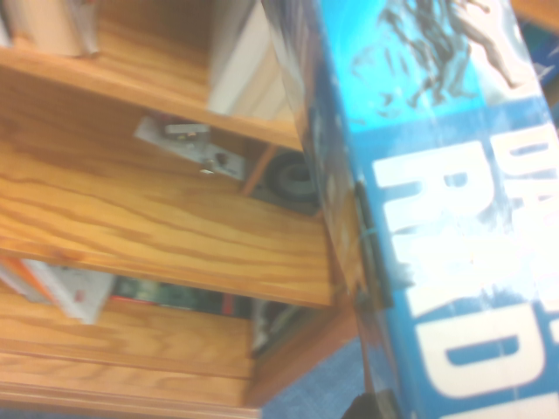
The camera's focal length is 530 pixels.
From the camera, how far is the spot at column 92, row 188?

72.8 centimetres

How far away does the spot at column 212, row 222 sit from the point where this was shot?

78.2 centimetres

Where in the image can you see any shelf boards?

column 157, row 217

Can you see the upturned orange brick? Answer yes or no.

no

